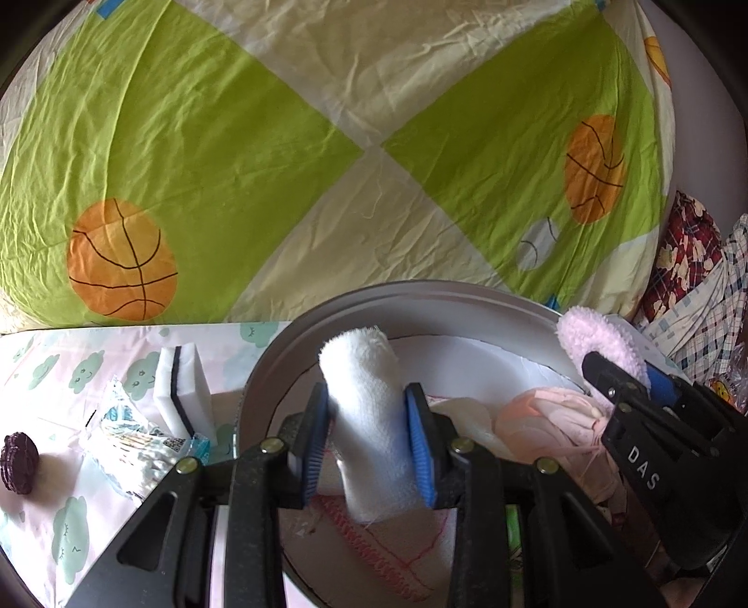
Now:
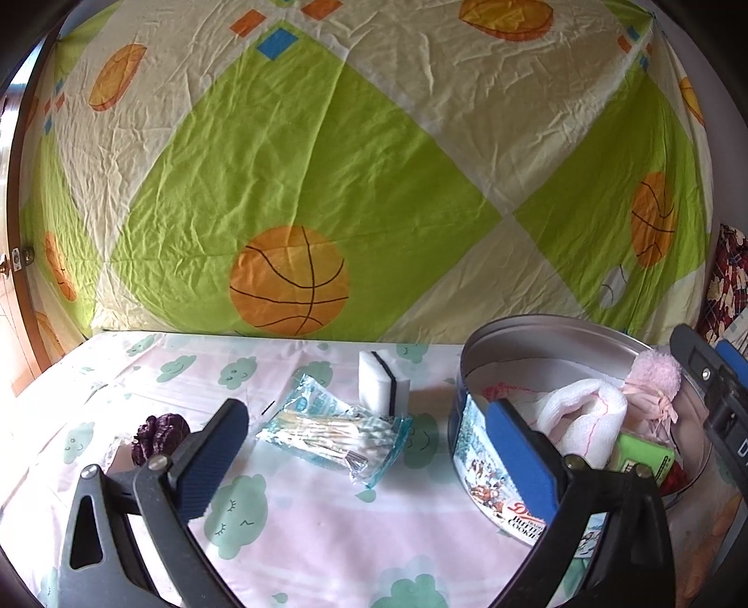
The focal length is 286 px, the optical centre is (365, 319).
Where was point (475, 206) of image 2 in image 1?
[319, 137]
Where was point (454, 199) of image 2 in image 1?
[288, 133]
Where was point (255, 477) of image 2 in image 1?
[80, 500]
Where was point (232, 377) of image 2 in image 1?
[79, 378]
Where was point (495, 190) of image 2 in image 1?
[350, 115]
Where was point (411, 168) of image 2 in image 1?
[228, 101]
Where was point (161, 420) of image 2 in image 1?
[10, 440]
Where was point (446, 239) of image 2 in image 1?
[282, 187]
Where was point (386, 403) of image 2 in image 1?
[178, 419]
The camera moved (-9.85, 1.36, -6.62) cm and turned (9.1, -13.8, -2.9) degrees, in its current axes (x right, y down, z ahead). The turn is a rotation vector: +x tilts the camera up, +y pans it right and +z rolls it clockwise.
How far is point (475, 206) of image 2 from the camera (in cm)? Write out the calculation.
Same point in image 1: (319, 137)
Lens distortion: too large to triangulate
Depth ≈ 27.4 cm
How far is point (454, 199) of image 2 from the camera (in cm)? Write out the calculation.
Same point in image 1: (288, 133)
Lens distortion: too large to triangulate
Depth ≈ 27.1 cm
